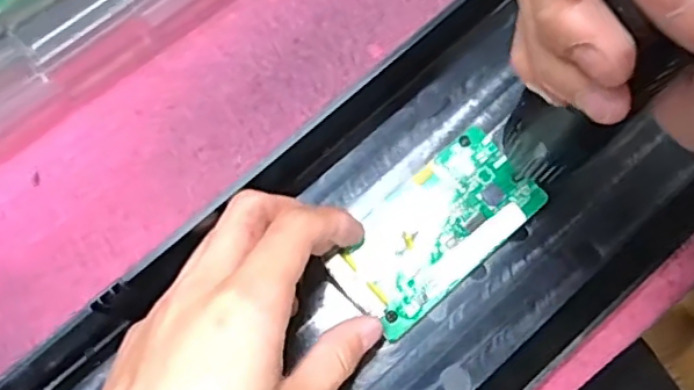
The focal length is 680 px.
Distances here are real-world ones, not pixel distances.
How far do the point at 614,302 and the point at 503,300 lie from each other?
0.048 metres

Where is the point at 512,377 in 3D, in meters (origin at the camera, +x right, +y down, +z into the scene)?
(0.070, 0.078, 0.288)

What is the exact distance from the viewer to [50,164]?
1.053 feet

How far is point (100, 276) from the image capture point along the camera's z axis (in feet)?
1.008

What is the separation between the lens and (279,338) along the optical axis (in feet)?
0.758

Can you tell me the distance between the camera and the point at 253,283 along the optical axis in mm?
228

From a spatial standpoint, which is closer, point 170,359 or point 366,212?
point 170,359

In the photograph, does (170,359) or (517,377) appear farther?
(517,377)

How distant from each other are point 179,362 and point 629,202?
20.0 centimetres

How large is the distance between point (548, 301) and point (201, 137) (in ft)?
0.579

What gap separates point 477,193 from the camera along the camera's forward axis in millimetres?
302

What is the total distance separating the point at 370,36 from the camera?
337mm

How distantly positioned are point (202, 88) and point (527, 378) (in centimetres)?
20.2

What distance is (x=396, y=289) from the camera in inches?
11.51

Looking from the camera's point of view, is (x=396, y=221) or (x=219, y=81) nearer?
(x=396, y=221)

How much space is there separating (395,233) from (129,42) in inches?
6.42

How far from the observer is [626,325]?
292mm

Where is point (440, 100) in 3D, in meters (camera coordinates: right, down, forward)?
(0.044, -0.045, 0.319)

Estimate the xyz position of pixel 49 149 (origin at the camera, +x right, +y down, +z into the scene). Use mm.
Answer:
(-142, -22, 323)

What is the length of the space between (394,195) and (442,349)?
0.071m

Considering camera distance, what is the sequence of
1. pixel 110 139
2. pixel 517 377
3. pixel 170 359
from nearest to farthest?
pixel 170 359, pixel 517 377, pixel 110 139

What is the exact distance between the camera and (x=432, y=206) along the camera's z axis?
0.303 metres

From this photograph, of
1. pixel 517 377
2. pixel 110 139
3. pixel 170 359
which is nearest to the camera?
pixel 170 359
